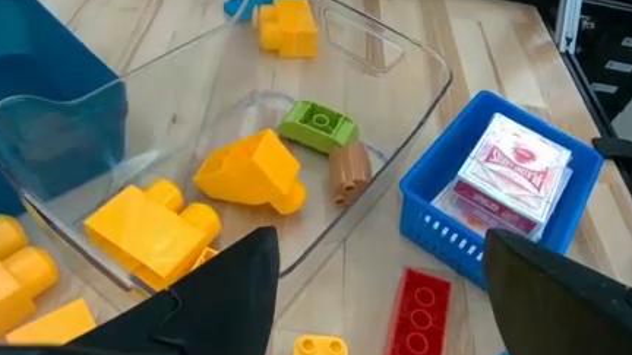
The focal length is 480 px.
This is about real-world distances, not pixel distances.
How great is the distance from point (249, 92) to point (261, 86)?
0.046 ft

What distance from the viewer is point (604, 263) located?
370mm

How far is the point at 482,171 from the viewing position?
0.334 meters

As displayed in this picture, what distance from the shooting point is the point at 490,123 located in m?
0.370

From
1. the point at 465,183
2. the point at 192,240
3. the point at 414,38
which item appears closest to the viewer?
the point at 192,240

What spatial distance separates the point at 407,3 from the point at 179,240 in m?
0.444

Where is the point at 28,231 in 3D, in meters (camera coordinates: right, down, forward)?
(-0.188, 0.035, 0.321)

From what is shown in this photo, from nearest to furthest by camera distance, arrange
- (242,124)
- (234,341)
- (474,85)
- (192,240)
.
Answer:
(234,341) → (192,240) → (242,124) → (474,85)

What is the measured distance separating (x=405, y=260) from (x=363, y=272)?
35 millimetres

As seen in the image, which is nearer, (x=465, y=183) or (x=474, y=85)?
(x=465, y=183)

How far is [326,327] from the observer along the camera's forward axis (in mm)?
307

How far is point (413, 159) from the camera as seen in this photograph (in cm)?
41.5

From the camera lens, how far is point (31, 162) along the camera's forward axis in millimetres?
298

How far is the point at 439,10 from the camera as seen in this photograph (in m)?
0.594

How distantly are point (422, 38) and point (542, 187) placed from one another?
27.7cm

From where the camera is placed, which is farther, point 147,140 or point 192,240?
point 147,140

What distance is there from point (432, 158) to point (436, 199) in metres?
0.038

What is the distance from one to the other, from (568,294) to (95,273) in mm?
302

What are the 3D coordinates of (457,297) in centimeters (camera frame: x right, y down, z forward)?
(10.1, 8.5, 33.2)

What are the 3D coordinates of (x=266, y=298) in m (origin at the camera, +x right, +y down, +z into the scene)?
(-0.009, 0.023, 0.093)

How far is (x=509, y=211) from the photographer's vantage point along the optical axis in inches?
12.65

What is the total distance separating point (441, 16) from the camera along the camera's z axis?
58.7cm

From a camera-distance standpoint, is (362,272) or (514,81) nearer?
(362,272)
